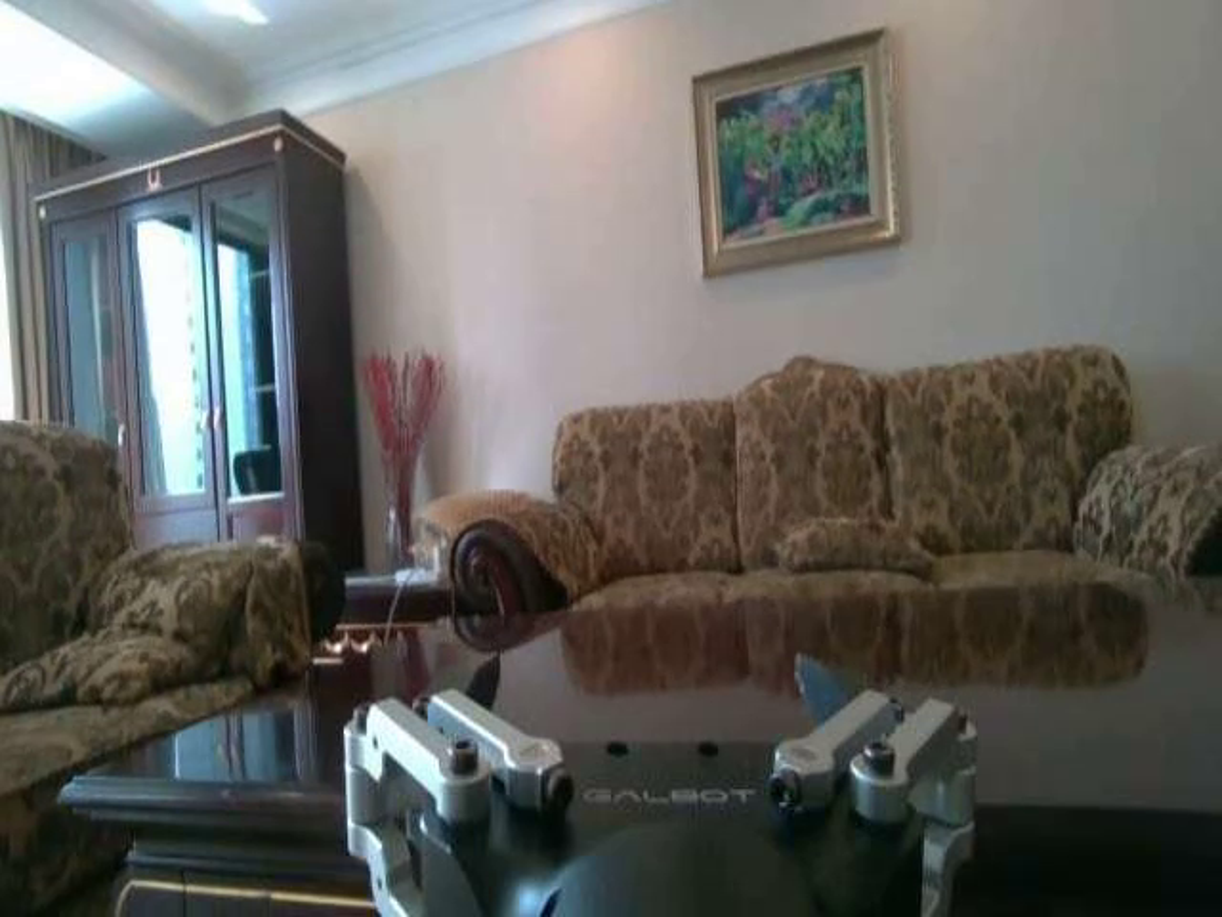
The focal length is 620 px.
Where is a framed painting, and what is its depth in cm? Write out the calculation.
Location: (797, 149)
Opposite edges: (697, 158), (895, 147)
Apparent size = sqrt((895 - 697)^2 + (158 - 147)^2) = 198 px
Real size ≈ 80.0 cm
Distance = focal length * real size / apparent size = 620 * 80.0 / 198 = 250.5 cm
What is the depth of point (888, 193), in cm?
248.6
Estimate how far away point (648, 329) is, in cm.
276.7
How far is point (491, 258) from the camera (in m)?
2.964
